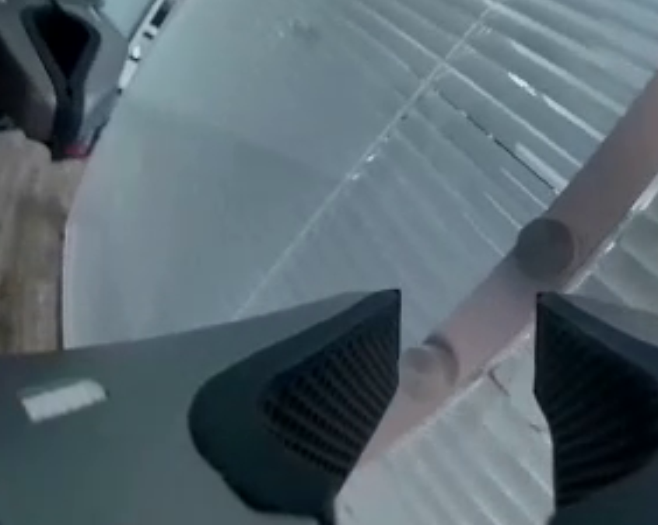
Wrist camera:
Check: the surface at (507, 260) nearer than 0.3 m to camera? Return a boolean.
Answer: True
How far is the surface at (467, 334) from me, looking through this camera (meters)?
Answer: 0.187
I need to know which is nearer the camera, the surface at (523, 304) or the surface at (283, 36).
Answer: surface at (523, 304)
